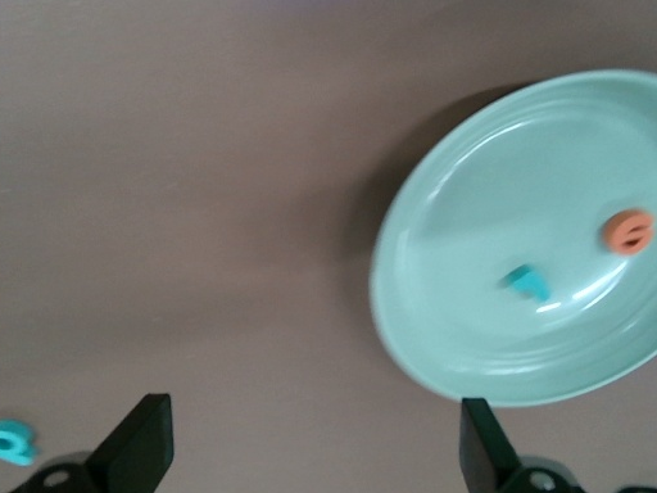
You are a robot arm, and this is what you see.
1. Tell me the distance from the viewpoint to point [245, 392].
around 31.6 centimetres
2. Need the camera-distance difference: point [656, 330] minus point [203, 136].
around 5.2 centimetres
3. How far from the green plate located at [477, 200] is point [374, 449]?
around 20.0 centimetres
